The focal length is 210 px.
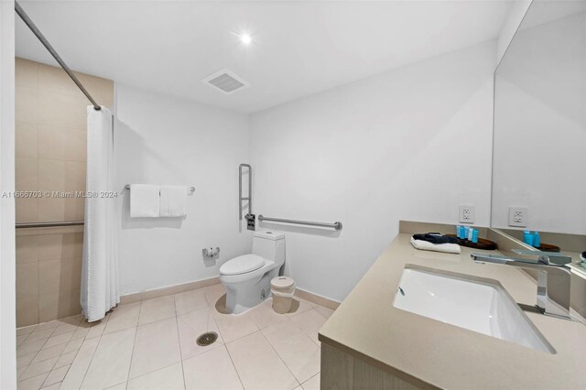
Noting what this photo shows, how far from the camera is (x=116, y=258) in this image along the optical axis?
74.3 inches

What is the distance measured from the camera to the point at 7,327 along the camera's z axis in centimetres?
65

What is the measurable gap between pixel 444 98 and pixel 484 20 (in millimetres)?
422

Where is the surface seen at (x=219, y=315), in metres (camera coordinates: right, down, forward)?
(-0.65, 1.06, 1.86)

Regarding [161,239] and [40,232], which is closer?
[40,232]

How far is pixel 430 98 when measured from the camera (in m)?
1.54

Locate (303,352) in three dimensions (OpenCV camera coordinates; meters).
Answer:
(0.07, 1.07, 1.43)

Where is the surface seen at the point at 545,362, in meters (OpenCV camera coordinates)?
(0.48, 0.32, 0.41)

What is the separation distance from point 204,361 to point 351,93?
231 cm

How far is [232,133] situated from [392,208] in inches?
78.9

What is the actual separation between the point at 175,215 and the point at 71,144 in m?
0.98

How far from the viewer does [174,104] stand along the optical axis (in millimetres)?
2227

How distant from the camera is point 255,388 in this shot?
1.16 m

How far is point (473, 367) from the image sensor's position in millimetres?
394

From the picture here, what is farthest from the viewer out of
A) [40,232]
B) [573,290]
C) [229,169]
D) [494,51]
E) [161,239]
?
[229,169]

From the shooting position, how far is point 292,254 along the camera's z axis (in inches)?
90.0

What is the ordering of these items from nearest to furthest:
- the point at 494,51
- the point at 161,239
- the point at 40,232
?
the point at 494,51 → the point at 40,232 → the point at 161,239

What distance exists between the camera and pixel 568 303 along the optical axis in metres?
0.59

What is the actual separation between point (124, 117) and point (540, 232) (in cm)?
298

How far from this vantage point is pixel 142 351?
142 cm

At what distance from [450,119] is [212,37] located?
168 centimetres

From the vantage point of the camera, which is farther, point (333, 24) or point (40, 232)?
point (40, 232)

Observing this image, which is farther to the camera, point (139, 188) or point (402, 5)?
point (139, 188)
